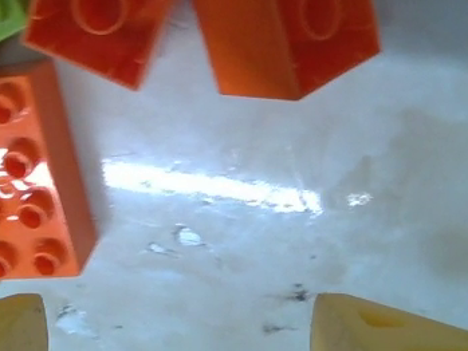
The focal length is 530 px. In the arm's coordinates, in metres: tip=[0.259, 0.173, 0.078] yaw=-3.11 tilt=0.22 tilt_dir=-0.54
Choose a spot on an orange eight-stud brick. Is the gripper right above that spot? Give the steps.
Orange eight-stud brick: pixel (8, 169)
Going straight down, the gripper lands at: (220, 163)
Gap right in the picture: about -0.057 m
Gap up in the picture: about 0.004 m
Picture right, in the arm's axes = (cos(yaw), sin(yaw)) = (cos(-3.11), sin(-3.11)) = (-1.000, -0.032)
Picture up, in the arm's axes = (-sin(yaw), cos(yaw)) = (0.032, -1.000)
Move = gap right * picture right + gap up * picture up = -0.057 * (-1.000, -0.032) + 0.004 * (0.032, -1.000) = (0.057, -0.002) m
New position = tip + move = (0.259, 0.173) + (0.057, -0.002) = (0.316, 0.171) m
Length of the move = sqrt(0.057^2 + (-0.002)^2) = 0.057 m
Lined up (within 0.02 m)? 0.057 >= 0.02, so no
